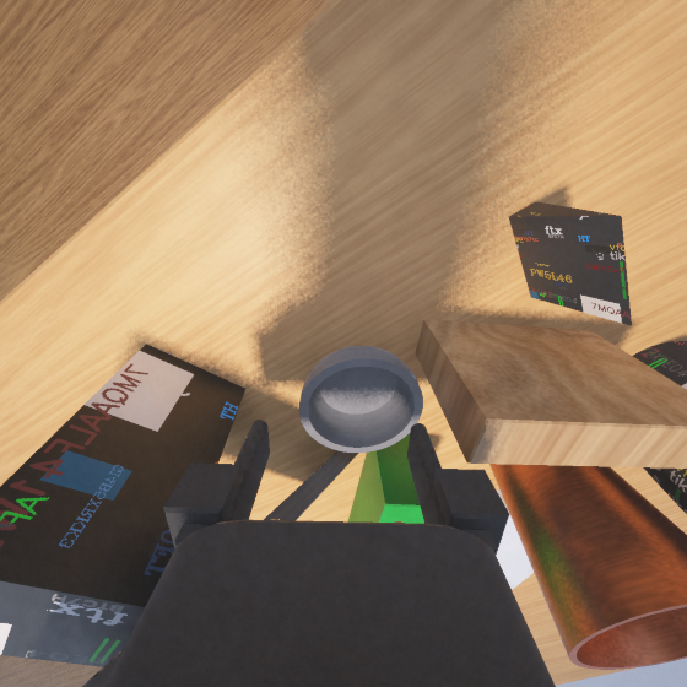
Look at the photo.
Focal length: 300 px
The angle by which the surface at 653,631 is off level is 84°.
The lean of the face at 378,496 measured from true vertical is 1°.
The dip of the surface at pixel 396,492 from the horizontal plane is 90°.
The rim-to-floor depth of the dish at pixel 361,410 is 2 cm.
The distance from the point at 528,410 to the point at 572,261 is 7 cm.
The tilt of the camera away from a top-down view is 30°.
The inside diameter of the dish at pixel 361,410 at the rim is 6 cm.
